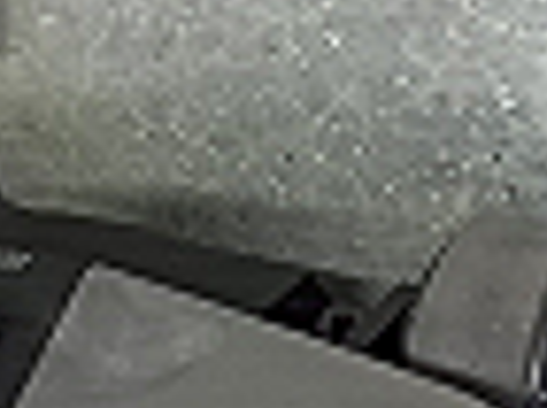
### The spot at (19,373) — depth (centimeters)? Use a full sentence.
The range from the camera to the spot at (19,373) is 29.4 centimeters.

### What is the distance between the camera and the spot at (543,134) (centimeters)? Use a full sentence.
Looking through the camera, the spot at (543,134) is about 34.1 centimeters away.

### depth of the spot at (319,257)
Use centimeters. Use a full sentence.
Seen from the camera, the spot at (319,257) lies at a depth of 46.8 centimeters.

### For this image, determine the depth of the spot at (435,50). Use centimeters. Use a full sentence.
The estimated depth of the spot at (435,50) from the camera is 36.2 centimeters.

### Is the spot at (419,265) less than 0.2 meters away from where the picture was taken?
No

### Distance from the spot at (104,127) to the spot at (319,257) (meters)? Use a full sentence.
Measured point to point, the spot at (319,257) and the spot at (104,127) are 0.212 meters apart.

